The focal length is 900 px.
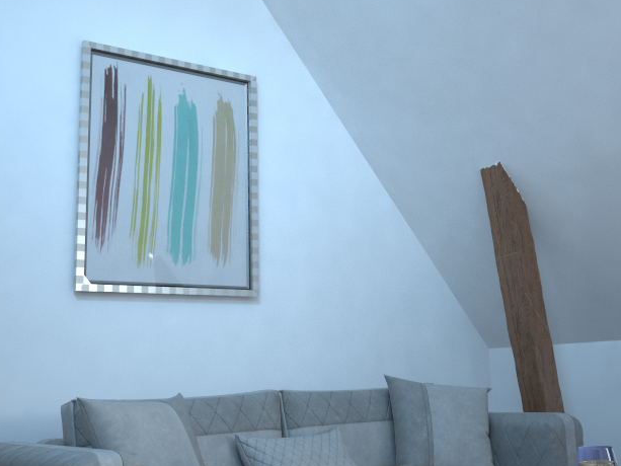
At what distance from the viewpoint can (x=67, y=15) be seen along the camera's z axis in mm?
4288

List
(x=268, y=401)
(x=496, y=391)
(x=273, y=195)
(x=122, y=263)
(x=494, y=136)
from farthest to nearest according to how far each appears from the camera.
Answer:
1. (x=496, y=391)
2. (x=273, y=195)
3. (x=494, y=136)
4. (x=122, y=263)
5. (x=268, y=401)

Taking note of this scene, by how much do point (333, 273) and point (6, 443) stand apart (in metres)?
2.08

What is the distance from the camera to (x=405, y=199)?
5267 mm

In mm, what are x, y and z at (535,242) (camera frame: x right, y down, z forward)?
(1219, 53, 4821)

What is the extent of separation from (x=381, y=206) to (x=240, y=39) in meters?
1.28

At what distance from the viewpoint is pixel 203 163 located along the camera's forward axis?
458 cm

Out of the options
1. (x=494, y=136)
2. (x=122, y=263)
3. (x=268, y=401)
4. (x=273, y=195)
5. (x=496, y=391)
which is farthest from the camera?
(x=496, y=391)

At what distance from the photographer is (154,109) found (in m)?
4.46

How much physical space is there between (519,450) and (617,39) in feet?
6.18

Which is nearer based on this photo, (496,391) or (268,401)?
(268,401)

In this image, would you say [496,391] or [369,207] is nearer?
[369,207]

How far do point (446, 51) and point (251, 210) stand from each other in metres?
1.29

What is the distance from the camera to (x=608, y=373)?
493 cm

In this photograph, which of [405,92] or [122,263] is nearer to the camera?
[122,263]

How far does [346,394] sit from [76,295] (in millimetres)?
1307

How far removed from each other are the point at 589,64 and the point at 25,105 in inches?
100

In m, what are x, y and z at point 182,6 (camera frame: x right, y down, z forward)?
(-0.67, -1.18, 4.67)

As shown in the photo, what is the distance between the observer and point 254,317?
15.3 ft

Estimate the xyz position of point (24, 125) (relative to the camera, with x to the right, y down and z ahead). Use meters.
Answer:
(-1.28, -0.49, 4.10)

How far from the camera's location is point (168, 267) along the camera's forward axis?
438 cm

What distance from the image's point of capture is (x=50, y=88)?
165 inches

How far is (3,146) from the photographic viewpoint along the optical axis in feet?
13.2
